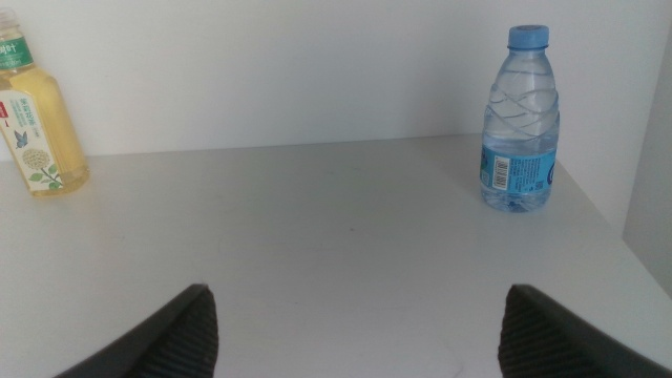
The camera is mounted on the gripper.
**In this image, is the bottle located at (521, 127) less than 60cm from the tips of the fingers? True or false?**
true

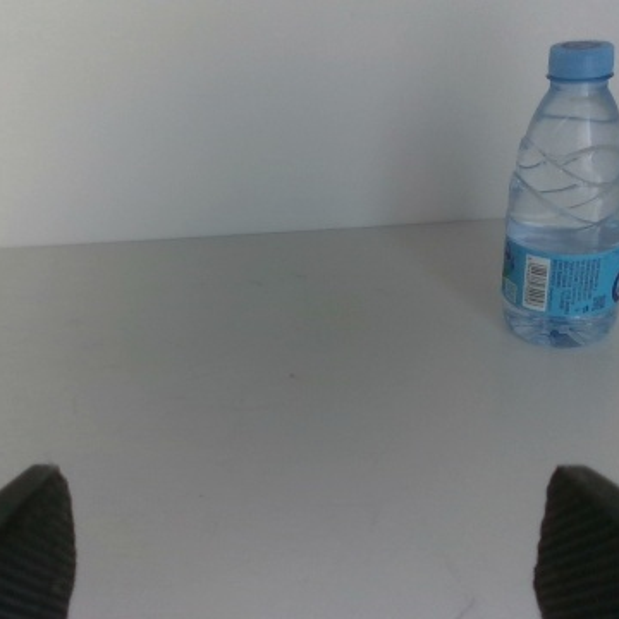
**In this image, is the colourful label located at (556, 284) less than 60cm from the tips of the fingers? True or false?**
true

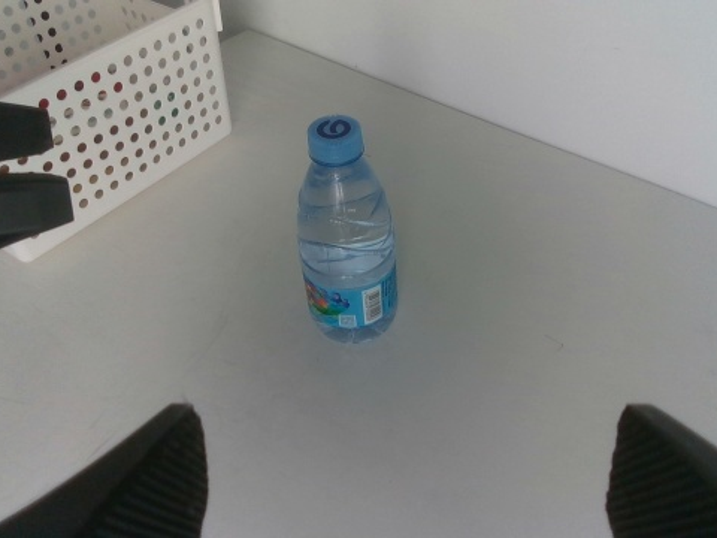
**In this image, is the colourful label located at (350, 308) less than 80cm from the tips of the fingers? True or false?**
true

